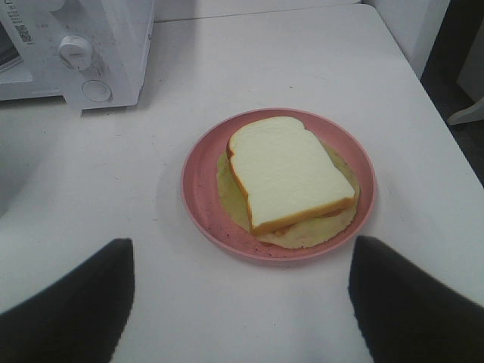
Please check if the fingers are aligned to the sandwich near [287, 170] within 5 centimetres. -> No.
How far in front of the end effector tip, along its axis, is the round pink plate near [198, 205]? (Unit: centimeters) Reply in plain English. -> The forward distance from the fingertips along the gripper's axis to the round pink plate near [198, 205] is 27.2 centimetres.
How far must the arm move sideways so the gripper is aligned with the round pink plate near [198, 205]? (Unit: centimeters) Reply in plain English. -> Seen from the wrist camera, the round pink plate near [198, 205] is offset from the fingertips by 4.2 centimetres left.
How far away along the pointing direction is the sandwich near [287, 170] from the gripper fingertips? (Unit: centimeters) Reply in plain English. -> The approach depth from the fingertips to the sandwich near [287, 170] is about 25.5 centimetres.
